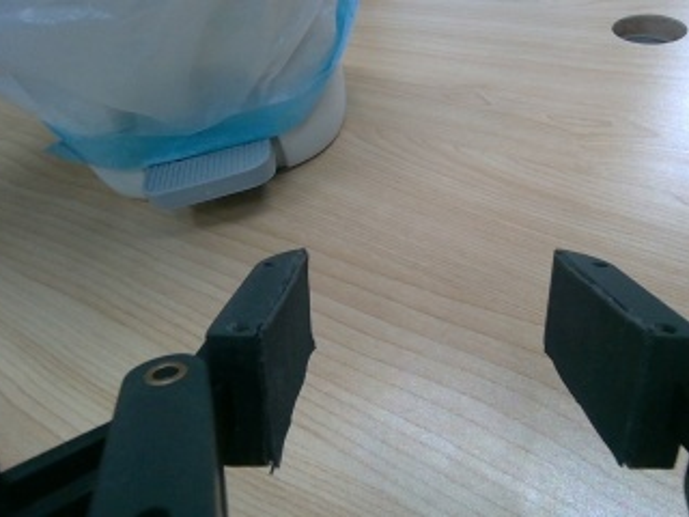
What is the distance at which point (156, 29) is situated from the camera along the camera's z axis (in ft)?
0.62

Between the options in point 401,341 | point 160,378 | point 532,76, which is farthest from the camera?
point 532,76

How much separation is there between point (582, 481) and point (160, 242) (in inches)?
8.87

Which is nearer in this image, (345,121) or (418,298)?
(418,298)

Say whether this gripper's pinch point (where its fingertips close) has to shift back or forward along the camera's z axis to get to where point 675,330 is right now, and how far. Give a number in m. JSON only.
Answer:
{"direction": "back", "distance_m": 0.045}

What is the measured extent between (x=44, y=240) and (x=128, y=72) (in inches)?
5.13

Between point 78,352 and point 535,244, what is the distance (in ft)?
0.70

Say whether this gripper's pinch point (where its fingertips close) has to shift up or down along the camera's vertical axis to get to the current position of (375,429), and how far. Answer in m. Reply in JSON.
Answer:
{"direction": "down", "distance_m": 0.056}

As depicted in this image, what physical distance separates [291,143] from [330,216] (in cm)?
5.1

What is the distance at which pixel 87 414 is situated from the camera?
197 mm

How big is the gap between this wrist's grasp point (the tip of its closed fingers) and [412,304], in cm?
9.3

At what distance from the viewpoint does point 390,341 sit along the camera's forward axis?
192 mm

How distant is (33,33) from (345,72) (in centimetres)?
21.5

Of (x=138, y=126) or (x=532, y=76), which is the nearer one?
(x=138, y=126)

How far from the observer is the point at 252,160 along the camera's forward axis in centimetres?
24.4

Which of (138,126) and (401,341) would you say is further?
(138,126)

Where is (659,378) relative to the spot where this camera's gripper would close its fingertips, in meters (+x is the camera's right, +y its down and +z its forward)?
(0.028, 0.012, -0.044)

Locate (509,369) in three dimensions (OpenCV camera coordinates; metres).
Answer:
(0.063, 0.042, 0.174)

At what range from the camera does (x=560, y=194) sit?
0.750ft

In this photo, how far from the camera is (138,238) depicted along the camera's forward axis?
26.7cm

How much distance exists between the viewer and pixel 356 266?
0.22m

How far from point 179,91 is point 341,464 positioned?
0.582 feet

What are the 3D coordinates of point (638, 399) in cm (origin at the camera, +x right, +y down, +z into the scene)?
(4.6, 2.2, 6.9)

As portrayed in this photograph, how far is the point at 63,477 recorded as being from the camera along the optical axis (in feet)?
0.21

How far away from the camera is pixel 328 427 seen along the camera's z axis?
0.570 feet

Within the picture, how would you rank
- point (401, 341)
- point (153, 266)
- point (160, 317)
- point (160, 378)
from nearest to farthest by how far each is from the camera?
point (160, 378) → point (401, 341) → point (160, 317) → point (153, 266)

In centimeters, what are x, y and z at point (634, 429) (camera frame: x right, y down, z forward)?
(4.6, 2.7, 7.0)
